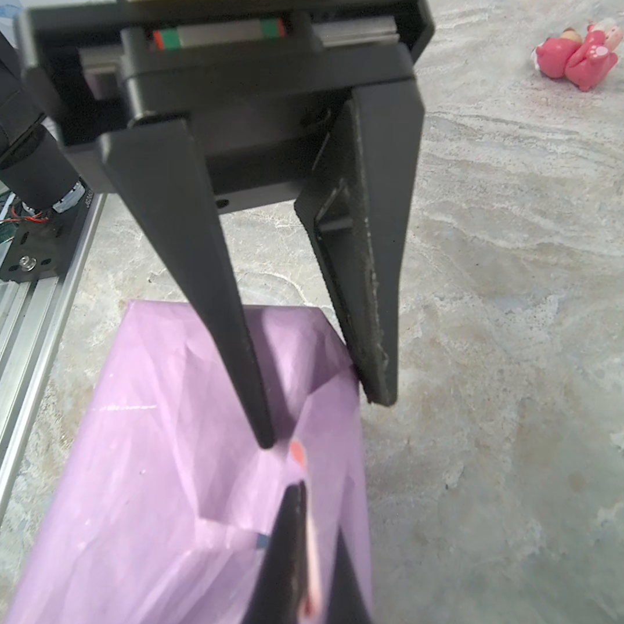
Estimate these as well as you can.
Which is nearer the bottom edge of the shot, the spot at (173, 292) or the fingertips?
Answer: The fingertips
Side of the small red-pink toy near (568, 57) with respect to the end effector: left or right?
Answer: Right
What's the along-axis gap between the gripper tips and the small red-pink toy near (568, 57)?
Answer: Approx. 306 millimetres
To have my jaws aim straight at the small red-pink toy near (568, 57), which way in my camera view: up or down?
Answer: Up
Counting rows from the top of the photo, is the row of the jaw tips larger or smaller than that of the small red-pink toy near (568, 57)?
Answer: Larger
